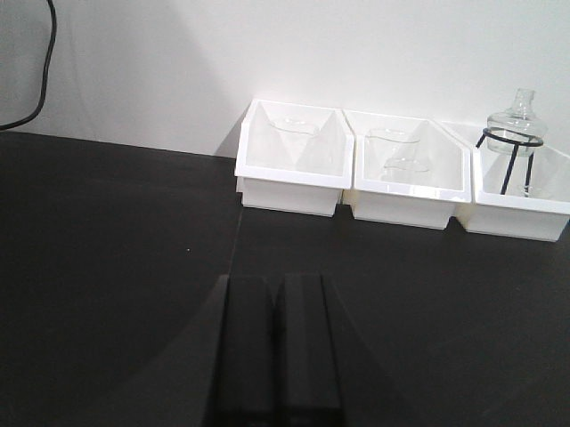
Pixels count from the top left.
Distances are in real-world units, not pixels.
Work out how far point column 298, row 202 is from point column 565, row 63. Answer in a sentence. Answer: Point column 298, row 202 and point column 565, row 63 sit about 0.514 m from each other.
Going by depth from the camera, is point column 565, row 63 the nearer one relative to point column 347, row 410? Answer: Nope
Now find how far point column 158, row 65 is from point column 347, row 410. Reply in plain English. Answer: Straight-line distance, point column 347, row 410 to point column 158, row 65: 0.748 m.
Depth reading at point column 299, row 132? Answer in a sentence. Answer: From where the picture was taken, point column 299, row 132 is about 0.746 m away.
Measure point column 299, row 132 to point column 111, row 197, straight line. Answer in a sentence. Answer: A string stretched from point column 299, row 132 to point column 111, row 197 would measure 0.322 m.
Tell which is farther away: point column 111, row 197 or point column 158, row 65. Answer in a sentence. Answer: As for point column 111, row 197 and point column 158, row 65, the farther away is point column 158, row 65.
